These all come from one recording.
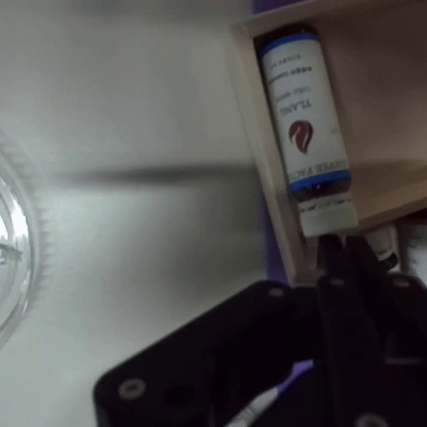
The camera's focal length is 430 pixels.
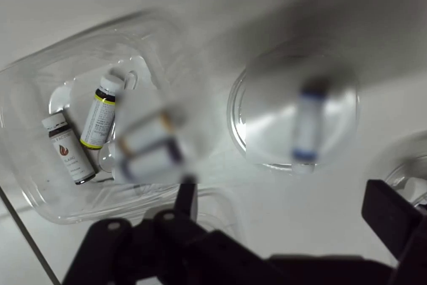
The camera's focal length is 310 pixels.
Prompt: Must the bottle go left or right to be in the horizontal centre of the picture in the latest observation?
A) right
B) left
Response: A) right

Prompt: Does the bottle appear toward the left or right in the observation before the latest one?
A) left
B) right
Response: B) right

